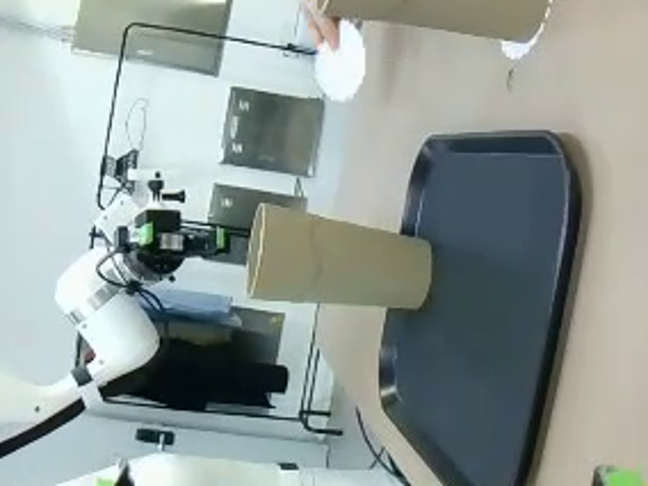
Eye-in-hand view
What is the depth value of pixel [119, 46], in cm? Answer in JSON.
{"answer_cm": 426.4}

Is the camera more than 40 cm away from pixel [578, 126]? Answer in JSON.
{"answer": true}

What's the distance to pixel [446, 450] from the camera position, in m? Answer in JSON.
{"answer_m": 0.623}

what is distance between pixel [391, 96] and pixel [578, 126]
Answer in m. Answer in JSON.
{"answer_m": 0.484}

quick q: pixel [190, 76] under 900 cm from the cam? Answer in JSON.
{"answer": true}

